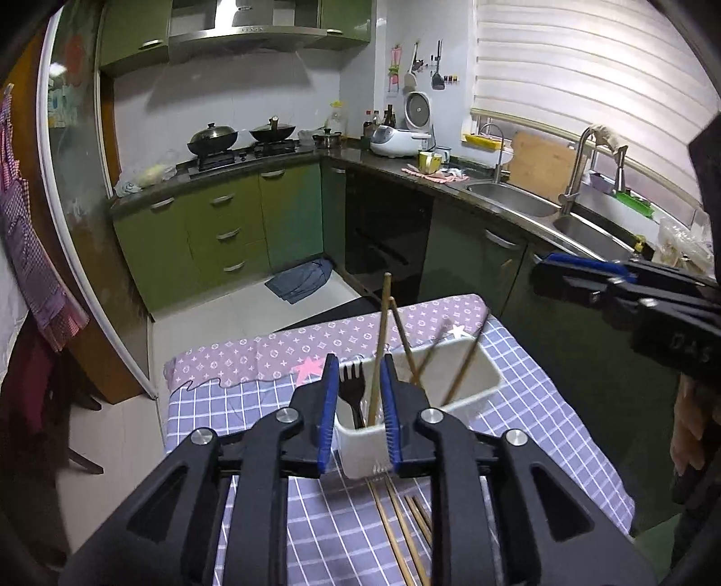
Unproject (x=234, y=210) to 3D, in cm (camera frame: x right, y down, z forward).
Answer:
(-70.4, -48.2, 141.5)

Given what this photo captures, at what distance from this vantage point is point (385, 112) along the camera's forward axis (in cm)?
156.9

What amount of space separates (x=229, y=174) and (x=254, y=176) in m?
0.149

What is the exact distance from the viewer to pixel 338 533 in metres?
0.217

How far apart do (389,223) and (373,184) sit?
0.203 meters

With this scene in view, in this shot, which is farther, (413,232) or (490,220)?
(413,232)

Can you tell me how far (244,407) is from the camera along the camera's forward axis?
0.343 meters

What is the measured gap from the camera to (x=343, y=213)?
1.569 m

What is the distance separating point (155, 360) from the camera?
121.4 centimetres

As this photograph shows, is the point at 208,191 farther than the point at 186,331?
No

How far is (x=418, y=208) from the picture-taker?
1.063m

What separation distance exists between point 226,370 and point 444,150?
1.498m

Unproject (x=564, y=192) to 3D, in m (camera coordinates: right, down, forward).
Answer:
(0.907, -0.452, 0.909)

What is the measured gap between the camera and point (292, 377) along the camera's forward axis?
388 millimetres

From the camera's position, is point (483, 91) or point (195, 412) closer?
point (195, 412)

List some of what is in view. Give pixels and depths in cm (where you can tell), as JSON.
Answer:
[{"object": "white rectangular bin", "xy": [455, 374]}, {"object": "black fork", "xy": [352, 383], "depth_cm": 22.5}, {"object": "purple patterned strip", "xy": [280, 347], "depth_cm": 43.3}, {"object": "table", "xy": [518, 383], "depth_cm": 37.8}]

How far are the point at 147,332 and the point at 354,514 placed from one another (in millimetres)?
1631

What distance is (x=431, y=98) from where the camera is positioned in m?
1.331
